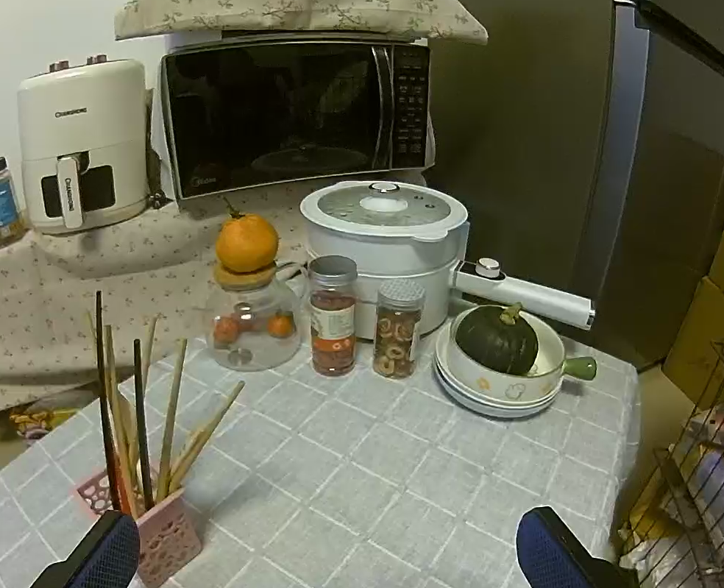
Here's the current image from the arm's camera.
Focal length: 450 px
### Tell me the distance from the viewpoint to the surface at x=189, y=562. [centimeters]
~34.0 centimeters

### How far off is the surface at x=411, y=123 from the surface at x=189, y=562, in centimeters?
~74.8 centimeters

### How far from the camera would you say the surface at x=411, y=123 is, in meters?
~0.778 meters

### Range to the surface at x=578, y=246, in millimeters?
~749 millimeters

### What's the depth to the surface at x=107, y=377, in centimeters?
~32.3 centimeters

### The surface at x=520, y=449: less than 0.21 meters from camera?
no

